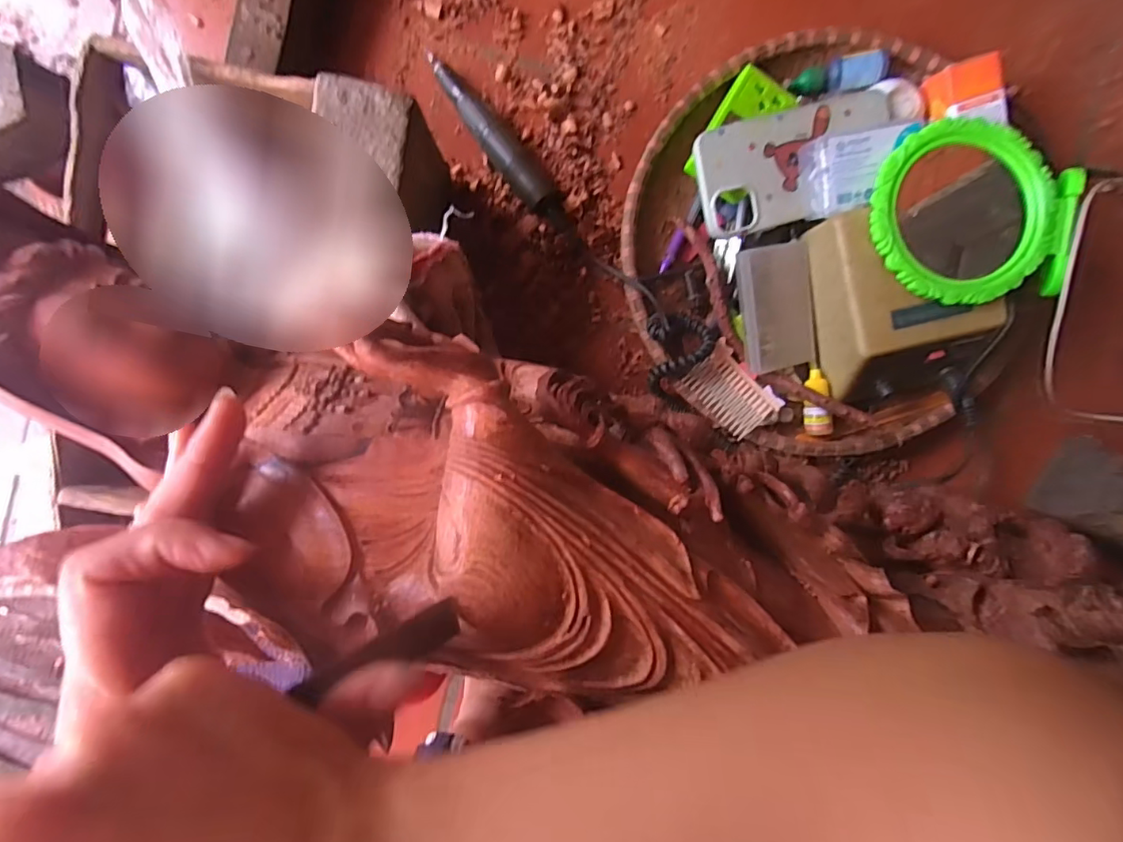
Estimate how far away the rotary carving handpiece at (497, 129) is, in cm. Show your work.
Endpoints: (428, 56), (551, 207)
Real size ~ 16.2 cm
Apparent size = sqrt((551 - 428)**2 + (207 - 56)**2) = 195 px
Focal length ~ 550 px
Depth = focal length * real size / apparent size = 550 * 16.2 / 195 = 45.7 cm
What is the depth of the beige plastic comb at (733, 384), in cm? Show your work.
Endpoints: (711, 353), (777, 422)
Real size ~ 7.9 cm
Apparent size = sqrt((777 - 711)**2 + (422 - 353)**2) = 95 px
Depth = focal length * real size / apparent size = 550 * 7.9 / 95 = 45.7 cm
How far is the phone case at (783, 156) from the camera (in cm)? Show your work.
Endpoints: (695, 183), (899, 132)
Real size ~ 16.2 cm
Apparent size = sqrt((899 - 695)**2 + (183 - 132)**2) = 210 px
Depth = focal length * real size / apparent size = 550 * 16.2 / 210 = 42.4 cm
